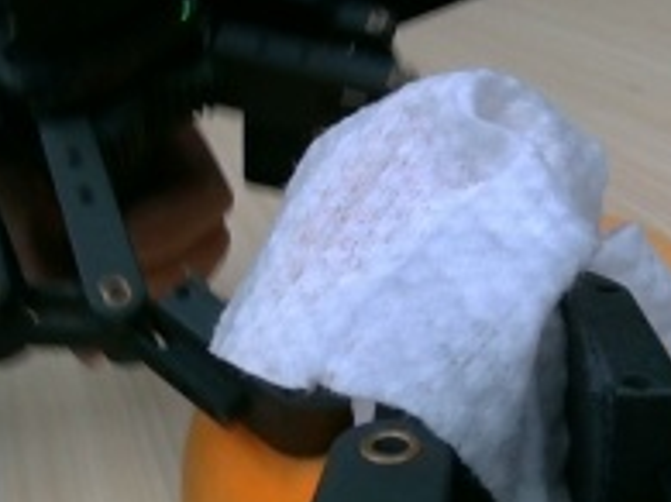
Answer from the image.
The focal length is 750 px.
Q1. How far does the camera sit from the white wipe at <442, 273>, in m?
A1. Roughly 0.082 m

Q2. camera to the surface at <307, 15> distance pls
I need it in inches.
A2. Roughly 7.8 in

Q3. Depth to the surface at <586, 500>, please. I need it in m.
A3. Roughly 0.074 m

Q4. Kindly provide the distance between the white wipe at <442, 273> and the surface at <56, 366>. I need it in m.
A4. Roughly 0.280 m

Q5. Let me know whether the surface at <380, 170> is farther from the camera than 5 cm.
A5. Yes

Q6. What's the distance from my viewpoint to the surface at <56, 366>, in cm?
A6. Roughly 32.8 cm

